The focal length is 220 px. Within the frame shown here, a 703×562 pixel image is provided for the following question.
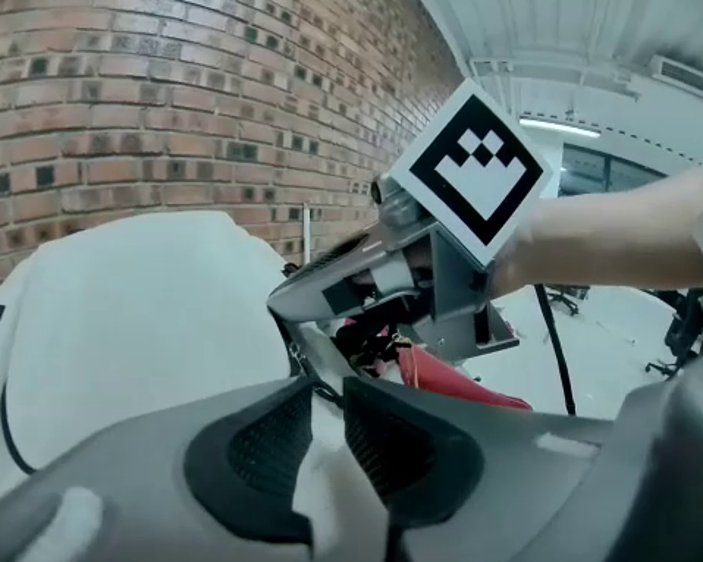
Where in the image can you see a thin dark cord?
(297,363)

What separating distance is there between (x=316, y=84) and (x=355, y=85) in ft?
0.760

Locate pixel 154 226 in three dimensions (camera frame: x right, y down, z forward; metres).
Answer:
(-0.217, -0.060, 0.186)

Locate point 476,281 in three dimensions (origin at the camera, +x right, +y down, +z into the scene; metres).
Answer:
(0.064, 0.000, 0.107)

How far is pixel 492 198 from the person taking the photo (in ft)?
0.289

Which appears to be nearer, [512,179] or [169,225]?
[512,179]

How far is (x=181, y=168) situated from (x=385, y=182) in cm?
54.0

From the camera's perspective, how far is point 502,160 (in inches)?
3.30

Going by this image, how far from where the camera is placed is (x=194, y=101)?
0.356 meters

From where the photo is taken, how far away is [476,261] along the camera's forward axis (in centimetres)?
9.8

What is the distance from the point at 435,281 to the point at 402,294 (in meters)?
0.029

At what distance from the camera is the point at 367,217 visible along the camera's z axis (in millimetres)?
1092

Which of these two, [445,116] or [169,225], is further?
[169,225]

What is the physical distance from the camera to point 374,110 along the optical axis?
2.847 ft

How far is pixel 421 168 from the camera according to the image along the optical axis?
3.48 inches

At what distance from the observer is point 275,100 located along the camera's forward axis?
0.515 m

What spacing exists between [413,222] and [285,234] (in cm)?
68.3

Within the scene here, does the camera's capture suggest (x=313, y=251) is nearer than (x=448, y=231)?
No
